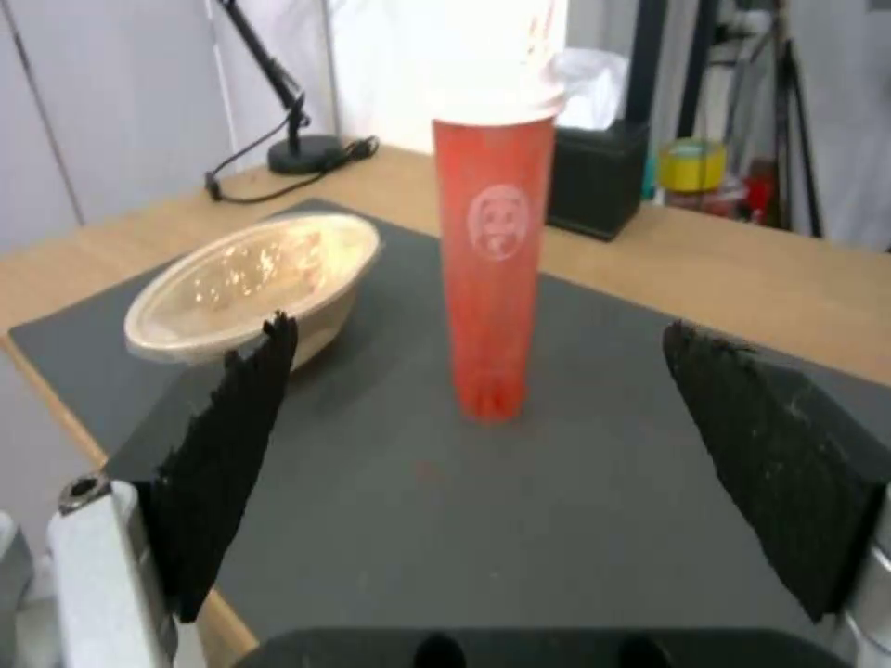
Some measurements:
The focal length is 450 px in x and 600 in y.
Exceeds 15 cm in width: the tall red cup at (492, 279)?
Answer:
no
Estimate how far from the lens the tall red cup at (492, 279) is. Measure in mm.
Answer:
288
